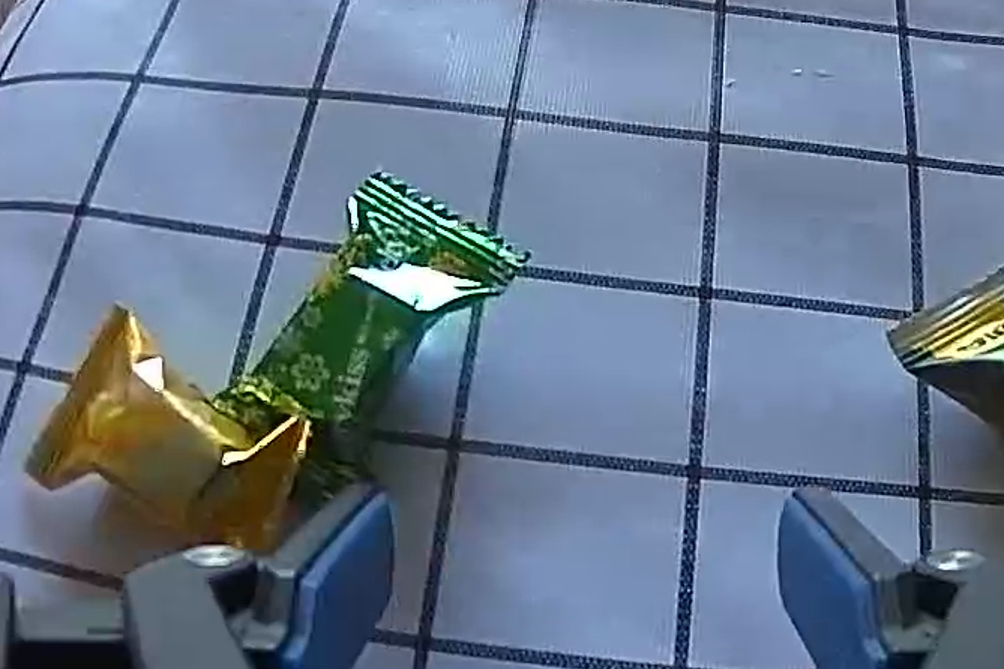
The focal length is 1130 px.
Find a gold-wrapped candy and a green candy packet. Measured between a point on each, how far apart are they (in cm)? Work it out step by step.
Gold-wrapped candy: pixel (137, 426), depth ≈ 16.7 cm
Green candy packet: pixel (413, 263), depth ≈ 19.1 cm
Difference in the image plane ≈ 4.9 cm
Depth difference = 19.1 - 16.7 = 2.4 cm
Distance = √(difference in the image plane² + depth difference²) = √(4.9² + 2.4²) = 5.5 cm
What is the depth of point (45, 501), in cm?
17.6
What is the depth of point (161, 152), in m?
0.220
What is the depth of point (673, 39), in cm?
24.1
